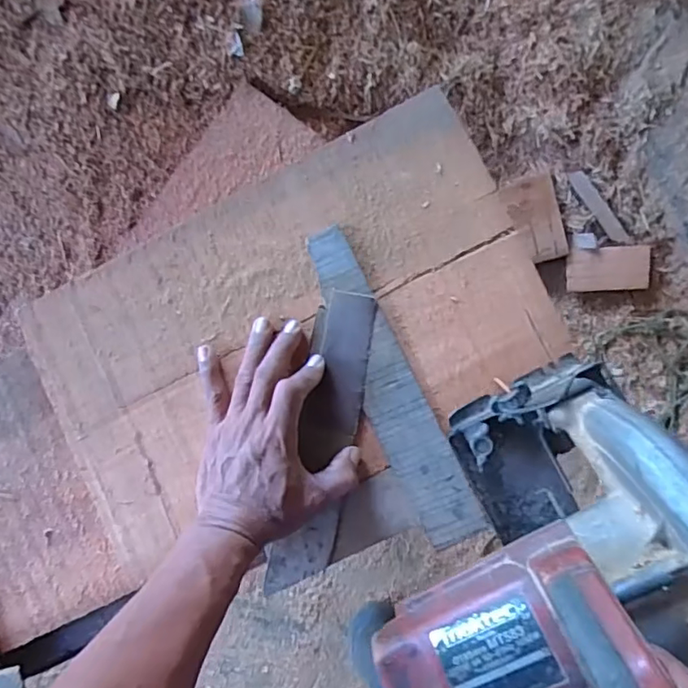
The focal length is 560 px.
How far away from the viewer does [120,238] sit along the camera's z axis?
88.7cm

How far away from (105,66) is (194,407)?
58.6 cm

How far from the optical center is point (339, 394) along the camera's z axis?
1.454ft

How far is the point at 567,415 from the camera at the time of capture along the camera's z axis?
0.383m

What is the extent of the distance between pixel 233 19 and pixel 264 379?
625 mm

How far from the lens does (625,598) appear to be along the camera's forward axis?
292 millimetres

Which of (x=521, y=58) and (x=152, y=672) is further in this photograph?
(x=521, y=58)

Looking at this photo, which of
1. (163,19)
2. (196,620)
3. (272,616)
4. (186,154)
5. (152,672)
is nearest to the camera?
(152,672)

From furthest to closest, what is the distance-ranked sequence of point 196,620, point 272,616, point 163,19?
point 272,616, point 163,19, point 196,620

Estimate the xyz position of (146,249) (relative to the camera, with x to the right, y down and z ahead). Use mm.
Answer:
(-167, -80, 472)

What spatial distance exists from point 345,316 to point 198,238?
0.143m

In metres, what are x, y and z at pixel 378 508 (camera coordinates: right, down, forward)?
(0.027, 0.130, 0.443)

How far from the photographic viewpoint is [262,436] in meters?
0.404

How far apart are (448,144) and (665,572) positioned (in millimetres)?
331

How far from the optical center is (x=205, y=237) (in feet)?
1.534

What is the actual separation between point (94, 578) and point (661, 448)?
46.3 centimetres

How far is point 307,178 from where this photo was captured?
45.9cm

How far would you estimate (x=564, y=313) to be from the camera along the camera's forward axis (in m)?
0.923

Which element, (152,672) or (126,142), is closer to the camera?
(152,672)

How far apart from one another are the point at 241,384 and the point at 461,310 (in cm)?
18.2

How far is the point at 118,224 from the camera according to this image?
2.923 feet

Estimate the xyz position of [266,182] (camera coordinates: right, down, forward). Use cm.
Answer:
(-6.5, -13.5, 46.8)
